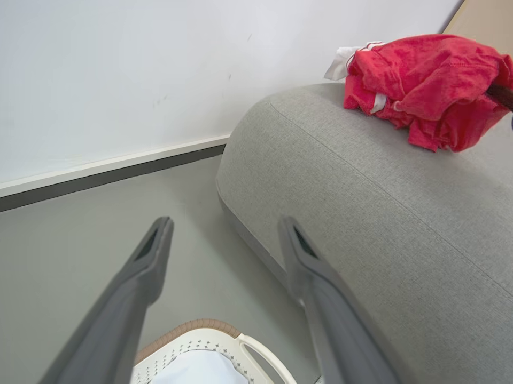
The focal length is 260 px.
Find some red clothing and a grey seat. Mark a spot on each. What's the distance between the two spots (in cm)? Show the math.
Red clothing: pixel (422, 79), depth ~ 33.9 cm
Grey seat: pixel (385, 213), depth ~ 33.5 cm
Gap across the image ~ 18.9 cm
Depth gap = 33.9 - 33.5 = 0.4 cm
Distance = sqrt(gap across the image**2 + depth gap**2) = sqrt(18.9**2 + 0.4**2) = 18.9 cm
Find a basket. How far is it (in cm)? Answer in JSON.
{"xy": [209, 341], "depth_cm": 36.1}
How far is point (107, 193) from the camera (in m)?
0.640
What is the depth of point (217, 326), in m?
0.338
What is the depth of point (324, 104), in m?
0.431
